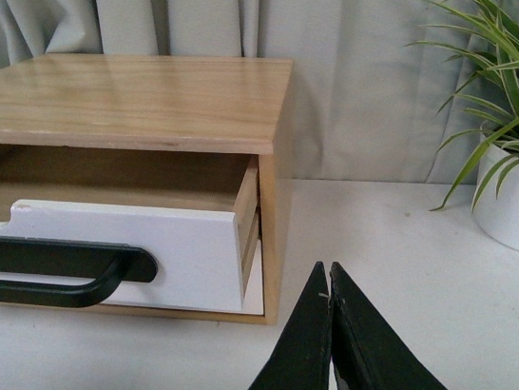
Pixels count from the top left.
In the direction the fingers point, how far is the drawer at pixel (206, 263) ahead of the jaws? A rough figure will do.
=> 10 centimetres
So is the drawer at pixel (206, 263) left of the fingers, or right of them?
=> left
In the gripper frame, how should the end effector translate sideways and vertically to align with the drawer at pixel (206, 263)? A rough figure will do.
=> left by 6 centimetres and down by 9 centimetres
